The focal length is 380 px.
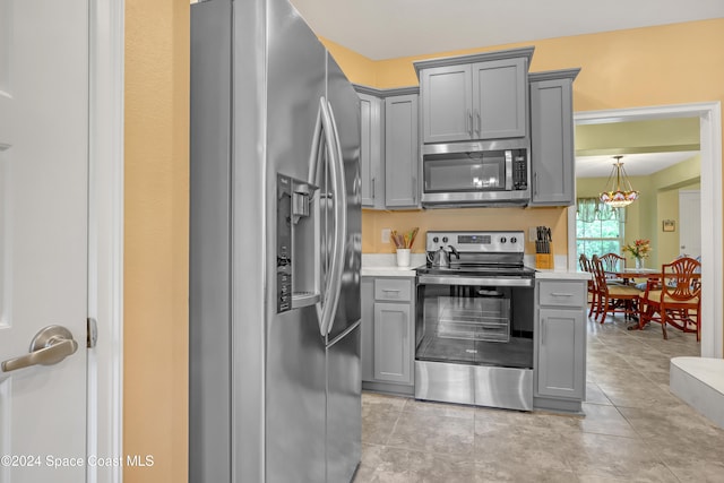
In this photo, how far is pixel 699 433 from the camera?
236 centimetres

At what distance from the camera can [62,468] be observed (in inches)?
31.5

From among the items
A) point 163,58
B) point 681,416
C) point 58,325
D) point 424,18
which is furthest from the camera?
point 424,18

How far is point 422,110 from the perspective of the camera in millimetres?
3025

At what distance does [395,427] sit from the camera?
2.44 meters

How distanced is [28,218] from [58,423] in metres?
0.42

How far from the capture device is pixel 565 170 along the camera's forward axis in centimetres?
286

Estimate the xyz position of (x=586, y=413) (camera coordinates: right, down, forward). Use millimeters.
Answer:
(1554, 1190, 2631)

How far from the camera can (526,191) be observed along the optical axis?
284cm

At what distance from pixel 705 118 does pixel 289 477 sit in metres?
4.01

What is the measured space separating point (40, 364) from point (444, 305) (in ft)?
7.97

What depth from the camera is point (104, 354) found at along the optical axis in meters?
0.87

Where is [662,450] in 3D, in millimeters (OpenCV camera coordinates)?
(1708, 1190, 2162)

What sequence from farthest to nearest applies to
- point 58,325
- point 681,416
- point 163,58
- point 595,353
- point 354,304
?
point 595,353
point 681,416
point 354,304
point 163,58
point 58,325

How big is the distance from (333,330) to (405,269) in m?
1.68

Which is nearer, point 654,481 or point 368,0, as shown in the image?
point 654,481

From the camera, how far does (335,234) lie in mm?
1443

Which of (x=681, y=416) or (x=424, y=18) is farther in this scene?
(x=424, y=18)

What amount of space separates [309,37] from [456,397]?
250cm

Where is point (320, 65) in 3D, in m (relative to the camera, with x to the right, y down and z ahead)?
(-0.15, -0.65, 1.40)

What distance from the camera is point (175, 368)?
105 centimetres

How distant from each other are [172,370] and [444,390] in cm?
221

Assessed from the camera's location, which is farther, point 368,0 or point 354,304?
point 368,0
